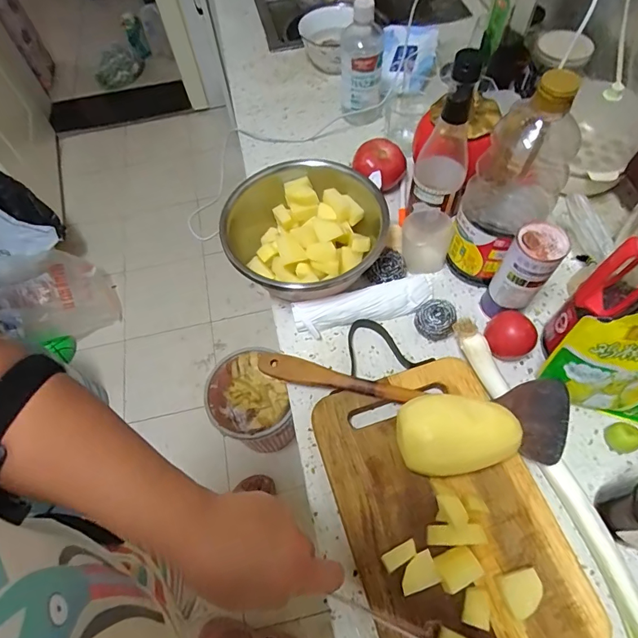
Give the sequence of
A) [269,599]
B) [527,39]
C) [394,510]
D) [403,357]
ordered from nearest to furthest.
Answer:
1. [269,599]
2. [394,510]
3. [403,357]
4. [527,39]

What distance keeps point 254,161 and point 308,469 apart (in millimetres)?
536

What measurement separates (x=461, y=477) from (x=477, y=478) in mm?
17

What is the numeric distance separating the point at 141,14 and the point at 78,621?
93.33 inches

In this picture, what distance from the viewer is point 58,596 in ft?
0.72

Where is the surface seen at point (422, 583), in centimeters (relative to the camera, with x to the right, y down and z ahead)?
(9.5, 24.3, 38.9)

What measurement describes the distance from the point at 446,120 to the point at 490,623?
1.702ft

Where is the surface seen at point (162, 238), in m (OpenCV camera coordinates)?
(-0.644, -0.332, 1.736)

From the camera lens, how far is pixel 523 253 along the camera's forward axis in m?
0.45

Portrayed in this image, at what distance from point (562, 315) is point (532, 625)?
309 mm

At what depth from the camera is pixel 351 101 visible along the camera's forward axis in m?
0.73

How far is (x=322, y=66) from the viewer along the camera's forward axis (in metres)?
0.82

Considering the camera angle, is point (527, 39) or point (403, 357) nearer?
point (403, 357)

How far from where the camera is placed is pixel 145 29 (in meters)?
1.92

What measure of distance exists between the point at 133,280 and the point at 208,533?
1.47 meters

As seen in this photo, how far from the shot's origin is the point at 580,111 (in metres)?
0.61

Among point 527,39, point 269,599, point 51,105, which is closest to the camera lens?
point 269,599

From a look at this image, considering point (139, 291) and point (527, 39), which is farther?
point (139, 291)

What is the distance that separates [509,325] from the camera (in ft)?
1.65

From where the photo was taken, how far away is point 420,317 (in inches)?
21.14

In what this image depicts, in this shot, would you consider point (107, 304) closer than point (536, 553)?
No

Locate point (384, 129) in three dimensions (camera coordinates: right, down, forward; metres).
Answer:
(0.117, -0.336, 0.752)

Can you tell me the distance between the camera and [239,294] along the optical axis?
1536 mm
